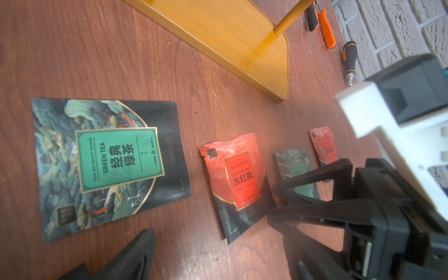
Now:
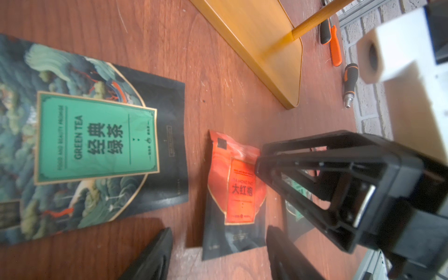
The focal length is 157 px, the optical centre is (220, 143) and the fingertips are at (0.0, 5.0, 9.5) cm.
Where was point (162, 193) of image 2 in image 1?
[169, 191]
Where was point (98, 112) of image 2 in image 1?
[114, 138]
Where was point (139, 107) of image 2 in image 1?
[143, 128]
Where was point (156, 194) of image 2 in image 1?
[164, 192]
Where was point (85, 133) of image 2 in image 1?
[108, 154]
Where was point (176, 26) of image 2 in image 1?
[164, 57]
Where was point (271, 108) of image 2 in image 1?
[261, 105]
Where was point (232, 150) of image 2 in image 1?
[223, 152]
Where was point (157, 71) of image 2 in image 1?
[153, 98]
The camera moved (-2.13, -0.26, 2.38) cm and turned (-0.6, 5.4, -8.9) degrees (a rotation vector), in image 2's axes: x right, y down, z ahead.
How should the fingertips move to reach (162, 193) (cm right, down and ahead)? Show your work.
In image 1: (169, 191)
Lens distortion: small
Corrected for the turn = (169, 191) rotated by (0.6, -5.4, 8.9) degrees = (145, 181)
Parallax in x = 145 - 162 = -17 px
Pixels from centre = 145 - 220 = -75 px
Depth = (focal length * move right - pixels from centre * move ahead) / parallax = (157 * (-2.13) - (-75) * 2.38) / (-17) = (-334.41 - (-178.5)) / (-17) = -155.91 / (-17) = 9.2 cm
Right of the camera ~ -3.4 cm
Down from the camera ~ 2.7 cm
From the fingertips = (right, down, depth) - fingertips = (-3.4, 2.7, 9.2) - (0.0, 5.0, 9.5) = (-3.4, -2.3, -0.3) cm
Between the fingers? no
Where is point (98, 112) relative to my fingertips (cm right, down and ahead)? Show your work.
In image 1: (114, 138)
Lens distortion: small
Corrected for the turn = (114, 138) rotated by (0.6, -5.4, 8.9) degrees = (93, 117)
Parallax in x = 93 - 98 = -5 px, too small to triangulate
Estimated depth ~ 8.1 cm
Right of the camera = (x - centre x) * depth / focal length = (98 - 220) * 8.1 / 157 = -6.3 cm
Down from the camera = (y - centre y) * depth / focal length = (112 - 143) * 8.1 / 157 = -1.6 cm
From the fingertips = (right, down, depth) - fingertips = (-6.3, -1.6, 8.1) - (0.0, 5.0, 9.5) = (-6.3, -6.6, -1.4) cm
Between the fingers? no
